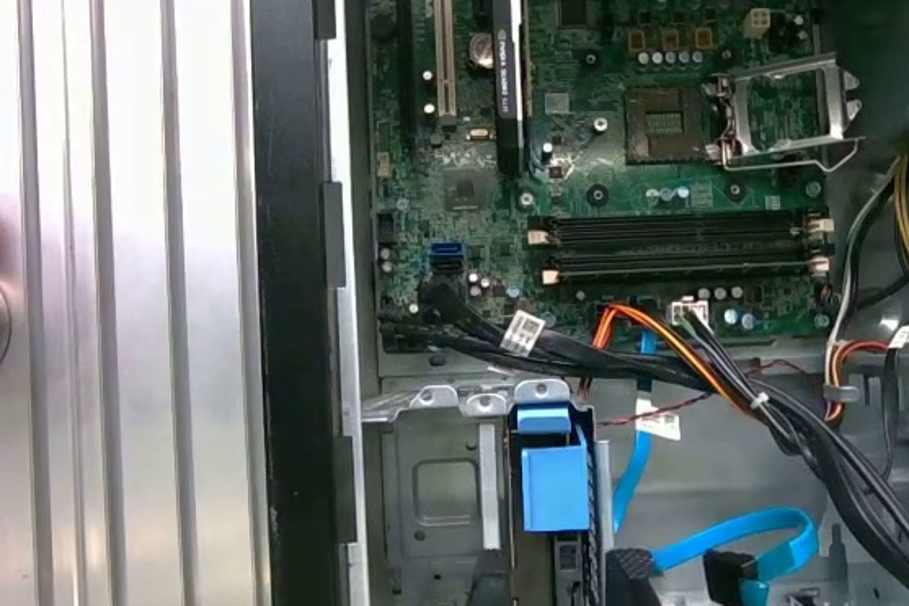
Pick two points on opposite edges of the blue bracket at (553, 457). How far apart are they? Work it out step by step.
Real size ≈ 4.0 cm
Edges: (549, 404), (559, 529)
Size in pixels = √((559 - 549)² + (529 - 404)²) = 125 px
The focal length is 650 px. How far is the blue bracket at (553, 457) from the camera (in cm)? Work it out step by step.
Distance = focal length · real size / size in pixels = 650 · 4.0 / 125 = 20.8 cm
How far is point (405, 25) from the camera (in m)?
0.347
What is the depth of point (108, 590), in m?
0.356
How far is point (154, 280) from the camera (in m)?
0.362
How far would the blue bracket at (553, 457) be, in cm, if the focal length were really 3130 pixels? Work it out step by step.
Distance = focal length · real size / size in pixels = 3130 · 4.0 / 125 = 100.2 cm
